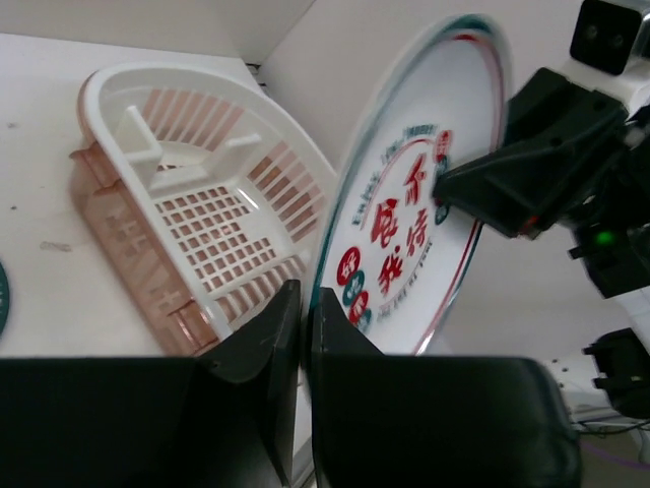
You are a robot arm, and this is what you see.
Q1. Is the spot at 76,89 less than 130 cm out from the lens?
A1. yes

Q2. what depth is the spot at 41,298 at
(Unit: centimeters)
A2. 42.2

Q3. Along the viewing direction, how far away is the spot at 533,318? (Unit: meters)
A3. 0.811

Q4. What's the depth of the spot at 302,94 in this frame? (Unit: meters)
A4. 0.939

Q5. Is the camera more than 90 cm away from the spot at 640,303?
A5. no

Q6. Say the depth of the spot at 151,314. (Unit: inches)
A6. 18.1

